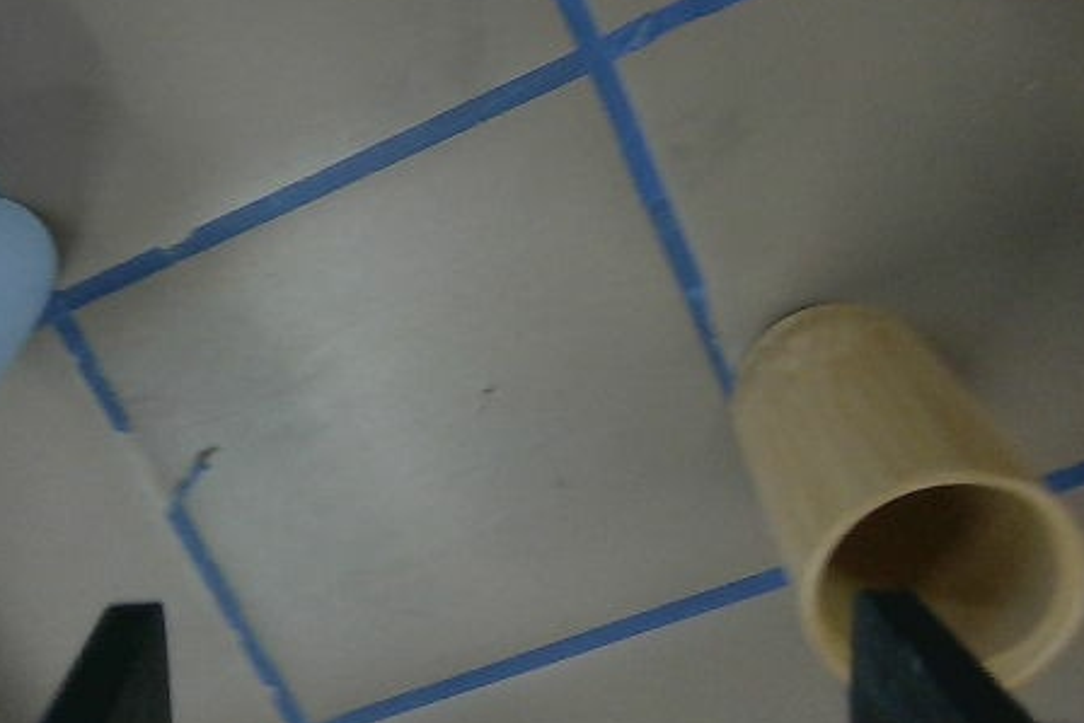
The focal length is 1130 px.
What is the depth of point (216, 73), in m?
0.438
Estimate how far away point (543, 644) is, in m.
0.500
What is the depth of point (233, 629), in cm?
50.9
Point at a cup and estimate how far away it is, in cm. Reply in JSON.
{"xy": [889, 482], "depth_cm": 34.9}
